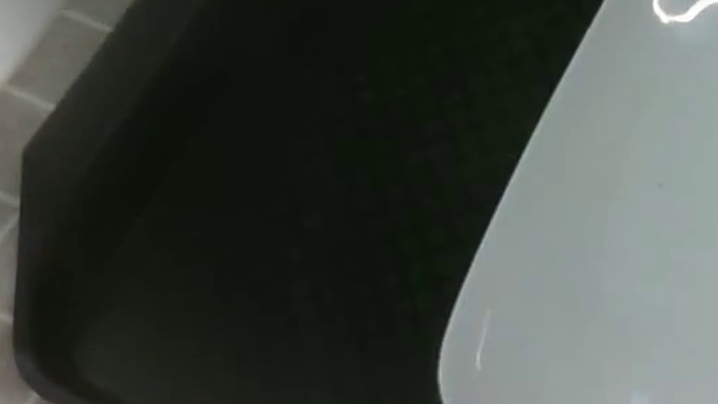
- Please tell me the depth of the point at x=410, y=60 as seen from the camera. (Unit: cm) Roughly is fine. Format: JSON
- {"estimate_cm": 48}
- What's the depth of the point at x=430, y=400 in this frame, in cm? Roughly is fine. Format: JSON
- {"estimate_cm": 42}
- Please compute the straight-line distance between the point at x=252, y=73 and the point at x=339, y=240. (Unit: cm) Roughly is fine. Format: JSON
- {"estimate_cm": 8}
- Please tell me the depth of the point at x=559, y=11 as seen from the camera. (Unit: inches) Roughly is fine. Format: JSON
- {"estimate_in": 19}
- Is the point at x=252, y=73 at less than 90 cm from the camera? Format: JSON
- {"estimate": true}
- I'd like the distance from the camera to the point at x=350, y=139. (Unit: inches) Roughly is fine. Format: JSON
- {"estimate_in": 18}
